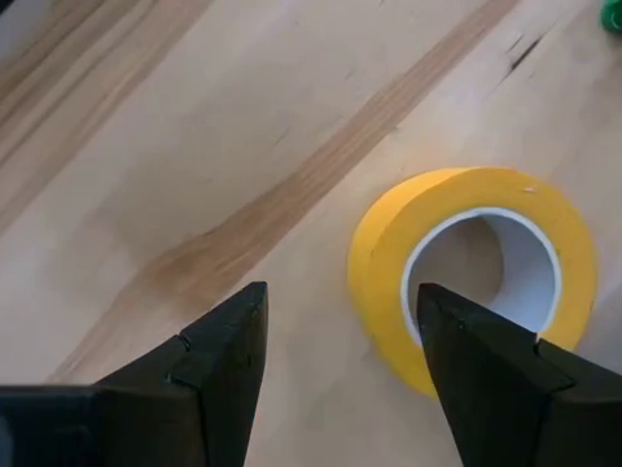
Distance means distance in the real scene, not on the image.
How far do you reckon the point at (x=328, y=441) is from the point at (x=16, y=65)? Round it. Reply in plain English.
Around 6 inches, point to point.
What depth would a depth sensor at the camera report for the point at (x=26, y=59)? Round it. Reply in plain English.
Estimated at 4 inches.
How far away from the viewer does the point at (x=16, y=65) sit? Round it. Reply in plain English.
4 inches, roughly.
Find the distance between the point at (x=214, y=299) and the camera. Round it. Reply in plain English.
It's 5 inches away.
What depth does the camera see the point at (x=414, y=332) at? Round it. Reply in plain English.
Approximately 4 inches.
